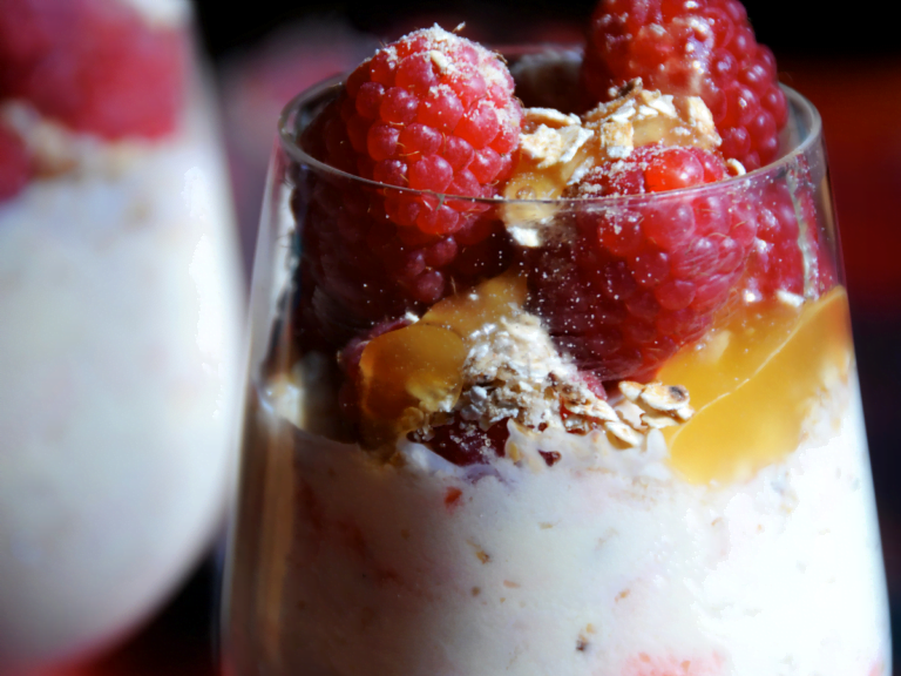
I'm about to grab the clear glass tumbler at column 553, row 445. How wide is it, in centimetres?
7.2 cm
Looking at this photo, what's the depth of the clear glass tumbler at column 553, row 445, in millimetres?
153 mm
